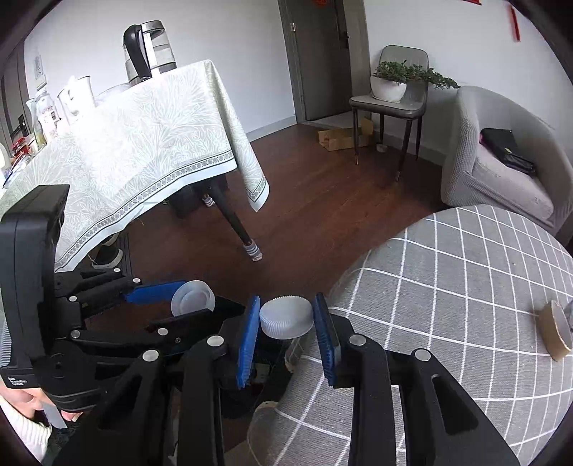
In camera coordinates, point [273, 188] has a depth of 122cm.
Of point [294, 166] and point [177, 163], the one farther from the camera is point [294, 166].
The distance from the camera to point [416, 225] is 19cm.
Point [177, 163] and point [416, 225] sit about 48cm from each other.
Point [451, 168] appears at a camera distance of 69cm.
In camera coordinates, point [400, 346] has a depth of 12cm.
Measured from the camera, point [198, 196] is 116cm away.
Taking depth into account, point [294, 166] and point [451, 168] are 95cm apart.
